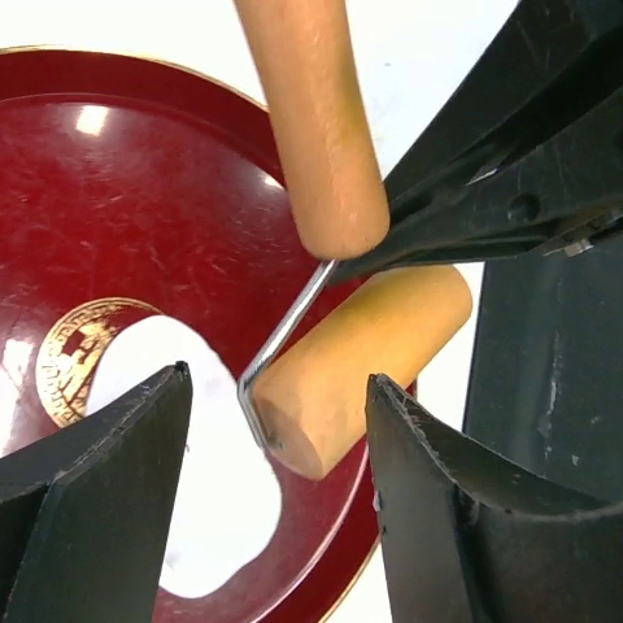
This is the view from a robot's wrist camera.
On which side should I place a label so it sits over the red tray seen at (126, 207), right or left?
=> left
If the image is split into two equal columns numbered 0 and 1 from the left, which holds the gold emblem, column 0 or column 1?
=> column 0
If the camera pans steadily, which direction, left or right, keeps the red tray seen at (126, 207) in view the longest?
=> left
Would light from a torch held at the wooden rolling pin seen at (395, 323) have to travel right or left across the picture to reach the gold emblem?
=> left
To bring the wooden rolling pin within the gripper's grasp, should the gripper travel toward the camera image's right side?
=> yes
